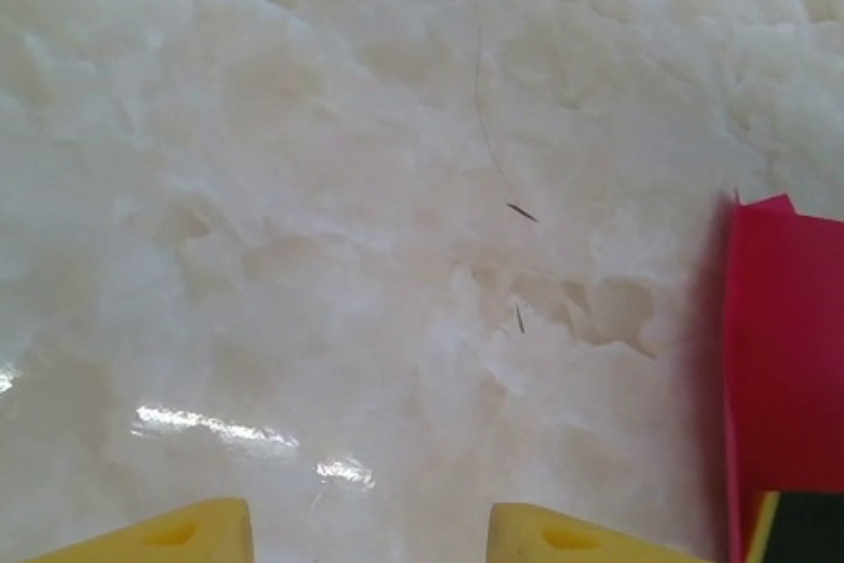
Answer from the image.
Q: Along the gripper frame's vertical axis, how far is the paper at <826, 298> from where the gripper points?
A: Down by 5.4 centimeters
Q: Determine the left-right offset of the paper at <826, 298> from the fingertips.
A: Right by 17.1 centimeters
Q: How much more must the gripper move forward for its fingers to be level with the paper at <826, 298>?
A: 16.8 centimeters
